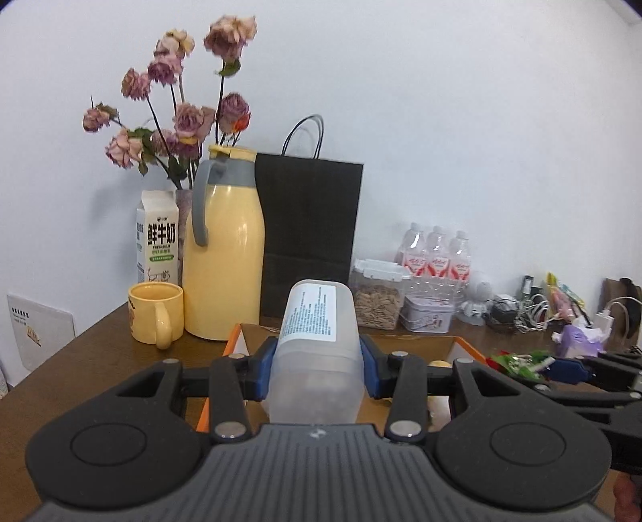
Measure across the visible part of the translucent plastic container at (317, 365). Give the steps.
Actual span ≈ 3.7 cm
Opposite edges: (275, 351), (360, 352)
Span in pixels = √((360 − 275)² + (352 − 351)²) = 85 px
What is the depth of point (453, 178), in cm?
68.2
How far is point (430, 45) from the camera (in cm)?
59.5
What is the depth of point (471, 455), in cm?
4.7
